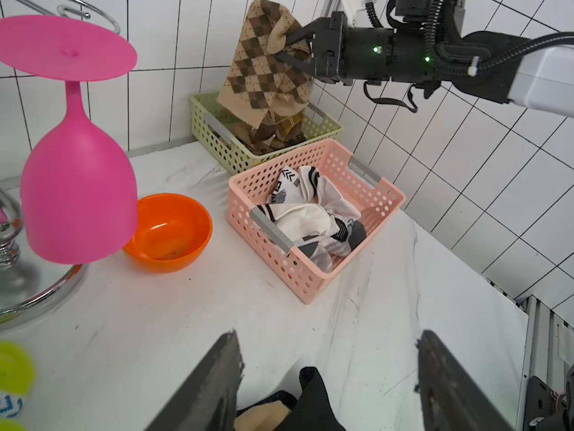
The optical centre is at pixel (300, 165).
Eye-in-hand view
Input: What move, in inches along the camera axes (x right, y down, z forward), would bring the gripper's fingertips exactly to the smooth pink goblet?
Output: -7.1, -1.3, 5.4
